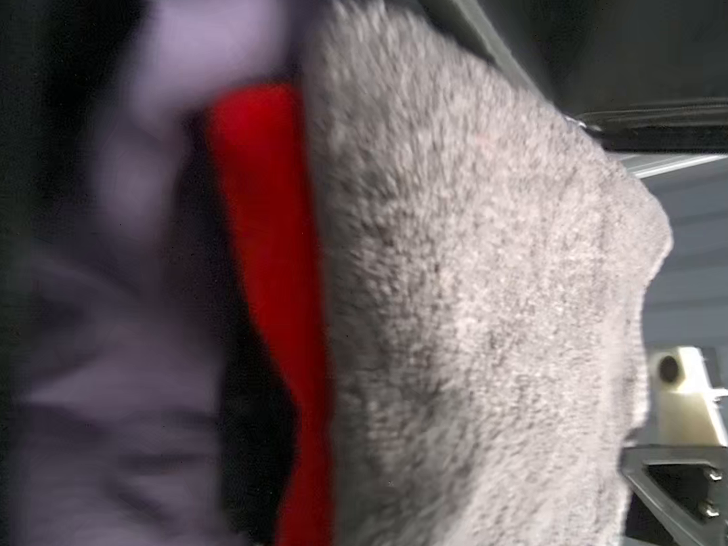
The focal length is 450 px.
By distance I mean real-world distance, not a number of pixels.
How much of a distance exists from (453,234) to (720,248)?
0.742 meters

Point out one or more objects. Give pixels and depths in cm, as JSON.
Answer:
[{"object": "grey towel", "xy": [475, 334], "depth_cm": 11.9}, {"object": "red garment", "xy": [264, 229], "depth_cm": 12.1}]

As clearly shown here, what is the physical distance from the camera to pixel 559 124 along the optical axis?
15.5 cm

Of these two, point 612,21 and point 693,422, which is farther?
point 693,422

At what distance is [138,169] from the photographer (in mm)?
122

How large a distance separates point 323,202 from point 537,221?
0.243 ft

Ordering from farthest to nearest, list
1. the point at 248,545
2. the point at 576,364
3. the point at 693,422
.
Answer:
1. the point at 693,422
2. the point at 576,364
3. the point at 248,545

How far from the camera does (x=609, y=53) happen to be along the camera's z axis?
260mm

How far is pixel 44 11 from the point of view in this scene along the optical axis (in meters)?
0.091

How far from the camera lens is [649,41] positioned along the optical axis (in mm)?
243

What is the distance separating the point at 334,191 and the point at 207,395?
94 mm

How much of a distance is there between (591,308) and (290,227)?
5.15 inches

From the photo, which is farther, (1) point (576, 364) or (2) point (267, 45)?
(1) point (576, 364)

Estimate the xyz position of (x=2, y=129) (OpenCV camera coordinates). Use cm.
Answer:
(-5.8, -2.1, 8.5)

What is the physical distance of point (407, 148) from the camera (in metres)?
0.108

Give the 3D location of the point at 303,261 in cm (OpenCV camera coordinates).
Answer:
(-1.4, -0.2, 11.5)

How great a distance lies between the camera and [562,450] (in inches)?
6.64

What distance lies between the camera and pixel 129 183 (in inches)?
4.81
